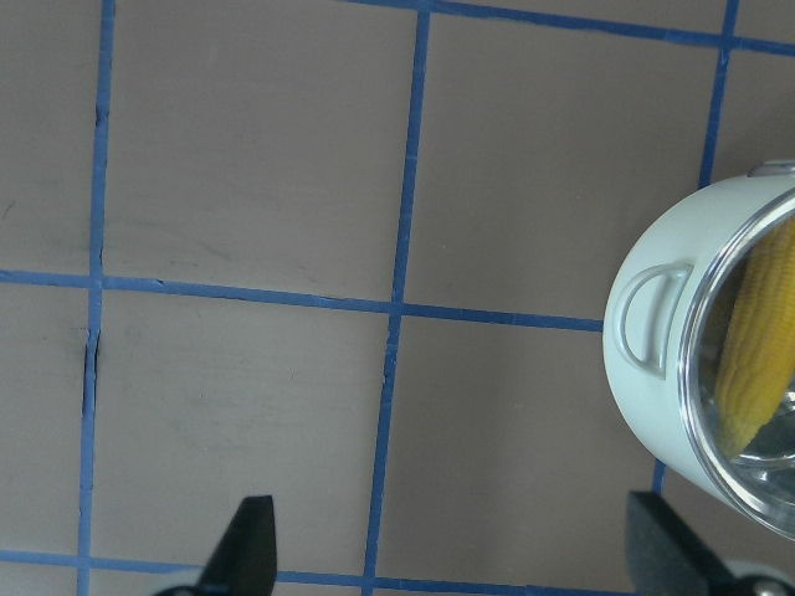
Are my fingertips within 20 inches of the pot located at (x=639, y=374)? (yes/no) Yes
